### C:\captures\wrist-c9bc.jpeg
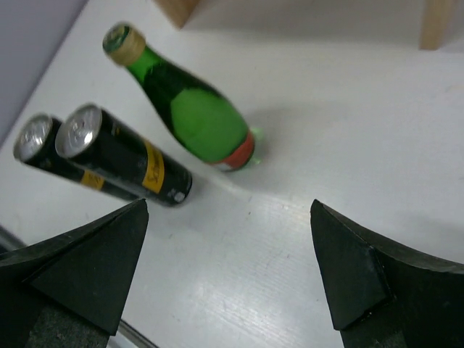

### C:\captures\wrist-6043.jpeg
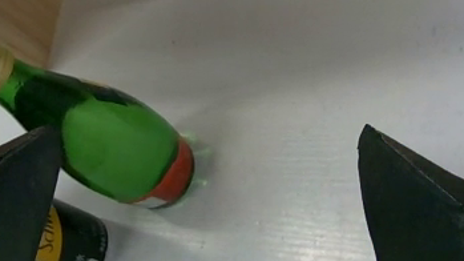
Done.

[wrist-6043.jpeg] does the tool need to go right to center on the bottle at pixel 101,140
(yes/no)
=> No.
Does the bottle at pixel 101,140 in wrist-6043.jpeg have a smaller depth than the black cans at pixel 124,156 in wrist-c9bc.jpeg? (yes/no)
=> No.
